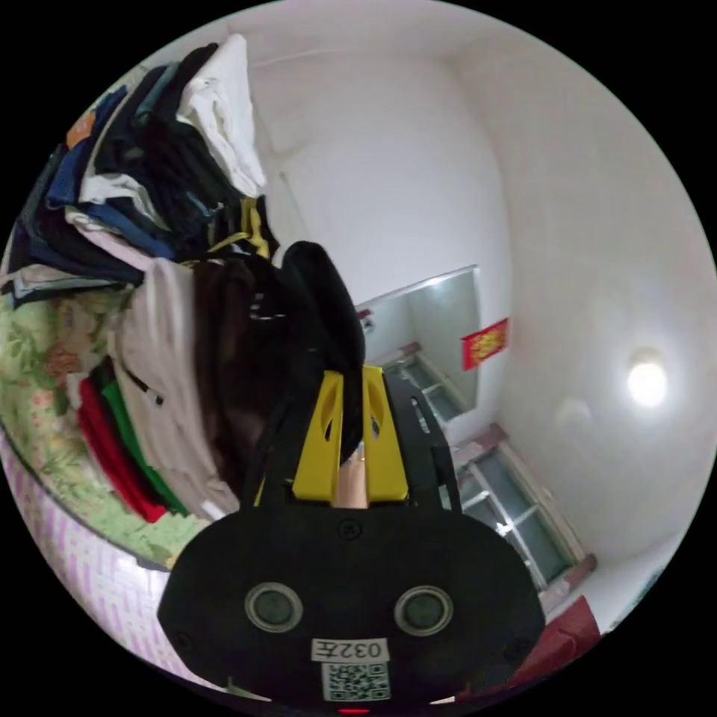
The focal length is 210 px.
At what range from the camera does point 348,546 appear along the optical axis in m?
0.04

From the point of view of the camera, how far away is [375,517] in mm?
48

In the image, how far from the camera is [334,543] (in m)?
0.04
